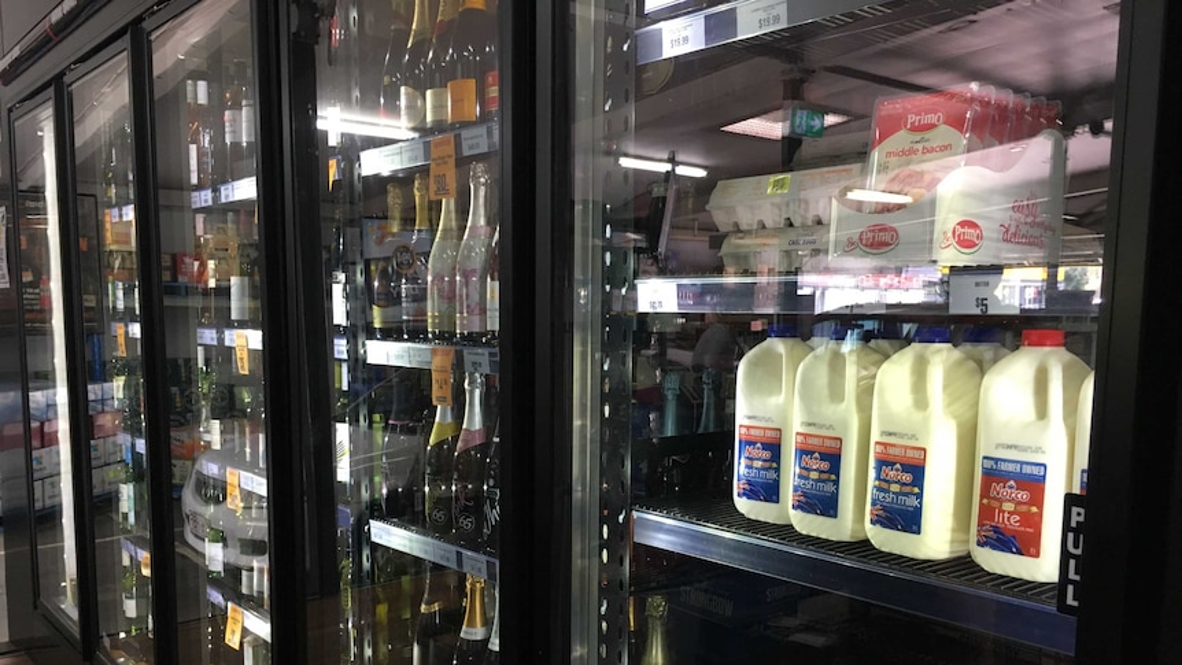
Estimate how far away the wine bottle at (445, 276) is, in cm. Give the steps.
Edge pixels: (447, 197), (438, 337)
Real size ≈ 31.3 cm
Apparent size = √((447 - 438)² + (337 - 197)²) = 140 px
Focal length ≈ 820 px
Depth = focal length × real size / apparent size = 820 × 31.3 / 140 = 183.3 cm
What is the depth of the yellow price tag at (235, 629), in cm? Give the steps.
Edge pixels: (236, 604), (232, 648)
Real size ≈ 12.3 cm
Apparent size = √((236 - 232)² + (648 - 604)²) = 44 px
Depth = focal length × real size / apparent size = 820 × 12.3 / 44 = 229.2 cm
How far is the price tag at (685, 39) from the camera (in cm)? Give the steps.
Edge pixels: (661, 37), (705, 37)
Real size ≈ 5.8 cm
Apparent size = 705 - 661 = 44 px
Depth = focal length × real size / apparent size = 820 × 5.8 / 44 = 108.1 cm
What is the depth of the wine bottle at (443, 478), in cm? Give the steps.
Edge pixels: (444, 405), (436, 534)
Real size ≈ 30.4 cm
Apparent size = √((444 - 436)² + (534 - 405)²) = 129 px
Depth = focal length × real size / apparent size = 820 × 30.4 / 129 = 193.2 cm
